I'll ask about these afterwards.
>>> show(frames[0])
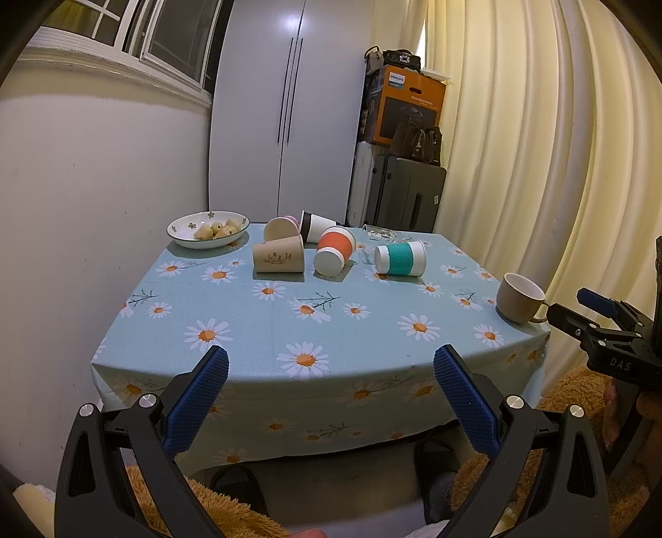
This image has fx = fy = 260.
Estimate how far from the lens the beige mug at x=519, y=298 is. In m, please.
0.370 m.
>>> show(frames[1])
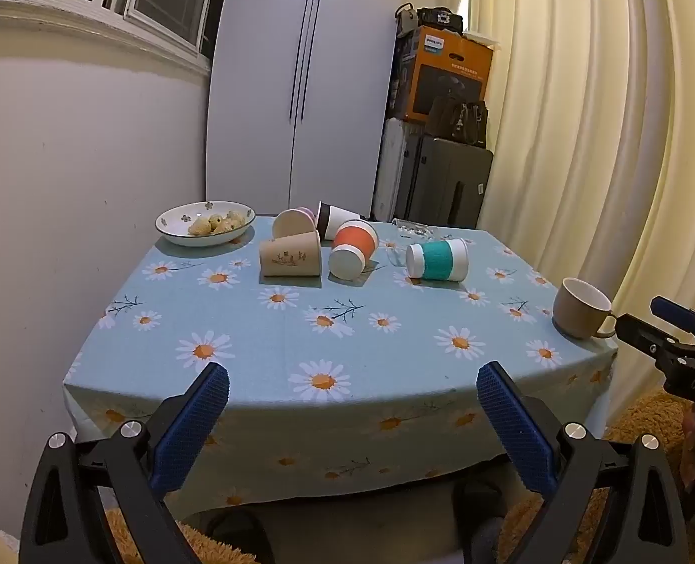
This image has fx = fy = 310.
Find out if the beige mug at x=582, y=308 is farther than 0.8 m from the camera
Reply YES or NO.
NO.
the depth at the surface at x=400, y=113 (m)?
1.436 m.
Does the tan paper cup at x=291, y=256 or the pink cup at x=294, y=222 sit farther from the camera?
The pink cup.
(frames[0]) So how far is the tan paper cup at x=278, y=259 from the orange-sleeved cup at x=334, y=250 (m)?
0.100 m.
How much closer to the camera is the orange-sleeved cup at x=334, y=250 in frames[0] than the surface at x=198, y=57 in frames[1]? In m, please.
0.641 m.
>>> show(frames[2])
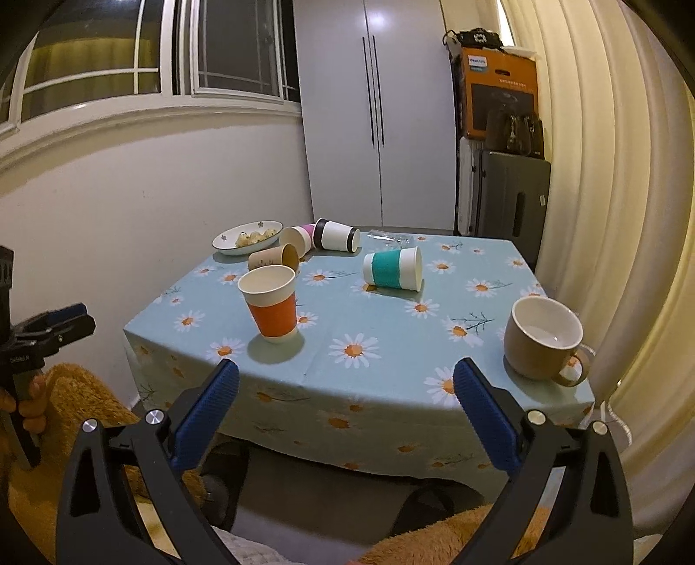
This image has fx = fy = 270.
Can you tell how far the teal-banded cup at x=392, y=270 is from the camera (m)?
0.418 m.
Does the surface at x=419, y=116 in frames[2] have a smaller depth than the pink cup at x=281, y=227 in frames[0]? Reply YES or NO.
NO.
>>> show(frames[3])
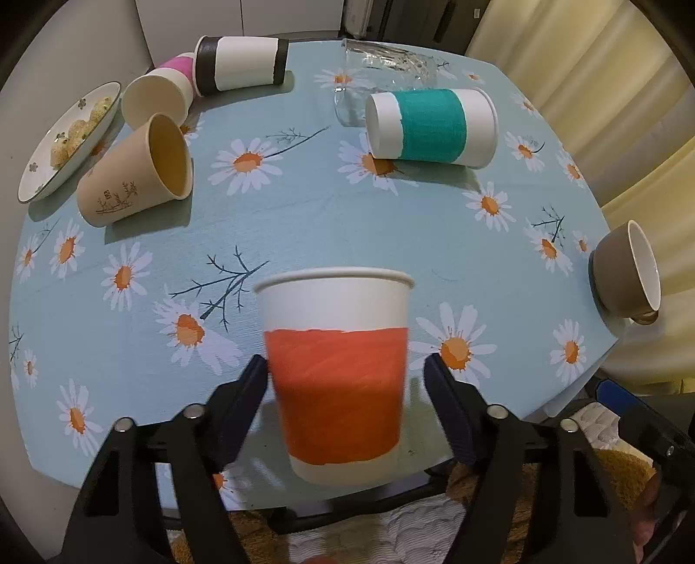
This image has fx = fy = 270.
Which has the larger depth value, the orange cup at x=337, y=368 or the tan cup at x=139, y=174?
The tan cup.
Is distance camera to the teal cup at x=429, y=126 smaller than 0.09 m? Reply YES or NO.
NO.
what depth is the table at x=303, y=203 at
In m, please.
0.180 m.
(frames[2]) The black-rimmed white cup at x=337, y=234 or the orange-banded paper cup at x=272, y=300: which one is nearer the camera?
The orange-banded paper cup.
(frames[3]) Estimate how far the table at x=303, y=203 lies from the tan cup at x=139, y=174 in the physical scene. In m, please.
0.118 m.
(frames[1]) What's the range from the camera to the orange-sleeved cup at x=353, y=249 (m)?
0.449 m.
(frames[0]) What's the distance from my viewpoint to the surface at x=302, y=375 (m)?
0.270 m.
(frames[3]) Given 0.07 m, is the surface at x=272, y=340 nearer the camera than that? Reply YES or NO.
NO.
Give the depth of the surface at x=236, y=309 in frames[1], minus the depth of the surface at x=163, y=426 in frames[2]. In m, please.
0.314 m.
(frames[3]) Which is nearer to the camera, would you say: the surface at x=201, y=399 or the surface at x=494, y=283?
The surface at x=201, y=399.
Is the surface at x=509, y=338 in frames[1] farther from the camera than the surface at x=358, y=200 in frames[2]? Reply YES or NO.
NO.
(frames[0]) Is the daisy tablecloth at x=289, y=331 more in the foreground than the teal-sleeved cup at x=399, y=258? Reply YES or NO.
YES.
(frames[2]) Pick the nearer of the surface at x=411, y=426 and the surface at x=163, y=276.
The surface at x=411, y=426.
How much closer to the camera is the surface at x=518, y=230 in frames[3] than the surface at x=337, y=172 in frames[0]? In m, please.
1.487 m.
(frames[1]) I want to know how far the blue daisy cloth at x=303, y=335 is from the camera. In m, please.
0.349 m.
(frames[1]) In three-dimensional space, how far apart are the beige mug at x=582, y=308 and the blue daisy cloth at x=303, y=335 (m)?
0.399 m.
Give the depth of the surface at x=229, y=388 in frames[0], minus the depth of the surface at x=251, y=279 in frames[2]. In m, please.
-0.099 m.
